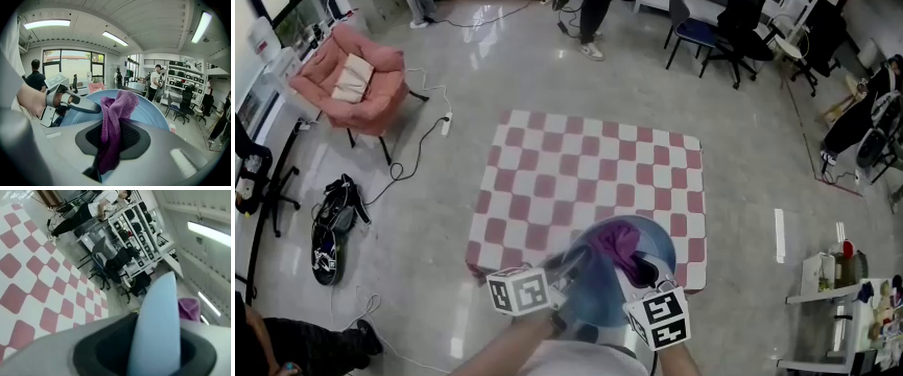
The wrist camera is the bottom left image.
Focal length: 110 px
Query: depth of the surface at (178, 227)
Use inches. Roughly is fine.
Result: The surface at (178, 227) sits about 119 in away.
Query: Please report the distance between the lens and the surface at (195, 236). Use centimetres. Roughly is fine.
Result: I'd estimate 245 cm.
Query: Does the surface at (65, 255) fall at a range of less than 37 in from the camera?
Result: No.
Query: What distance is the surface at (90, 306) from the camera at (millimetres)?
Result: About 645 mm from the camera.
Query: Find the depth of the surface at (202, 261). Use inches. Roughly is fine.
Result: Maybe 114 in.
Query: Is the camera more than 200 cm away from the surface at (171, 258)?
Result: Yes.
